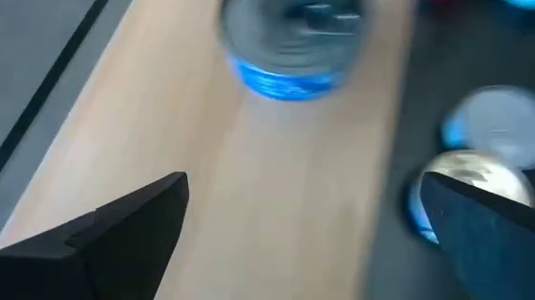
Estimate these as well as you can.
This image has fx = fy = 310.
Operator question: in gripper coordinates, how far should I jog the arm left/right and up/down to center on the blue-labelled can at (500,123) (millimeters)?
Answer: 199 mm to the right, 37 mm down.
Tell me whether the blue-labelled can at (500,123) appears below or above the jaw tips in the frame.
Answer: Above.
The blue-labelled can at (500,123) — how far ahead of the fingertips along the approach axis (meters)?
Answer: Approx. 0.180 m.
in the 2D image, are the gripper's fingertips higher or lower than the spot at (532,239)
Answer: Higher.
